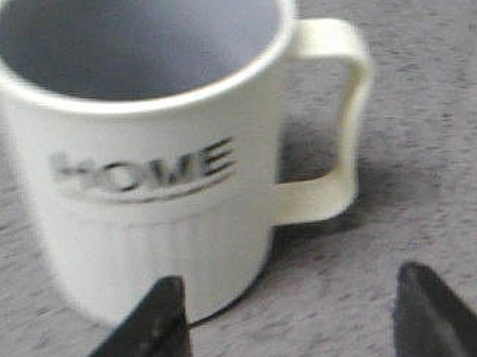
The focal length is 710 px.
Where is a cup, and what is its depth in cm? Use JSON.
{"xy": [133, 61], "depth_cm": 24.5}
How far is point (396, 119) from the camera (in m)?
0.31
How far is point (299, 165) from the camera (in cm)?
28.9
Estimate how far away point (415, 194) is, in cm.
27.9
